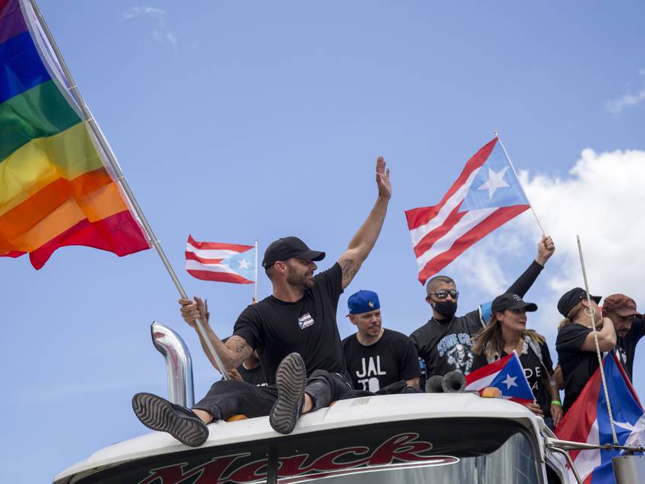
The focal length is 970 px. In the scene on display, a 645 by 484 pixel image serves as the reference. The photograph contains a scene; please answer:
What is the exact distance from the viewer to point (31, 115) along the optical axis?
7173 millimetres

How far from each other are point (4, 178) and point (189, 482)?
11.2ft

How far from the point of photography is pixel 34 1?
707 cm

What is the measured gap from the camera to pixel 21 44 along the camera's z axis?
713 cm

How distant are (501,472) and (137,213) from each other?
3775 millimetres

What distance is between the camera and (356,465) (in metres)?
4.51

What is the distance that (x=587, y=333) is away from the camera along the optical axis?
7.53 metres

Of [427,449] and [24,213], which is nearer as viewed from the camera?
[427,449]

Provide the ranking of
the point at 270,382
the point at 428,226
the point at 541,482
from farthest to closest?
the point at 428,226 → the point at 270,382 → the point at 541,482

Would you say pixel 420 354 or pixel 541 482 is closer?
pixel 541 482

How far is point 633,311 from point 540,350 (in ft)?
2.80

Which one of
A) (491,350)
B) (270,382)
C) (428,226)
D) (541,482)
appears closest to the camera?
(541,482)

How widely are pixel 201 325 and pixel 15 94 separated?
2196 millimetres

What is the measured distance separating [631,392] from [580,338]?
55 centimetres

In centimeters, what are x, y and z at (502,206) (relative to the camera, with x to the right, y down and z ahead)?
(189, -37, 1019)

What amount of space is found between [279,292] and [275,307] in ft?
0.61

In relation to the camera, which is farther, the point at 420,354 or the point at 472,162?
the point at 472,162

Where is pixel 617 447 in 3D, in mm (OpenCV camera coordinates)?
(1319, 918, 4331)

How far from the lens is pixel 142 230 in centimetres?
733

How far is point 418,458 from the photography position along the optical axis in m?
4.48

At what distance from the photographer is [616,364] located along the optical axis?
744 centimetres

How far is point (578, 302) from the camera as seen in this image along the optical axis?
26.0 ft

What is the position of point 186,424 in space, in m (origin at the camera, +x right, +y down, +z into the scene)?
(-0.65, 0.88, 4.68)
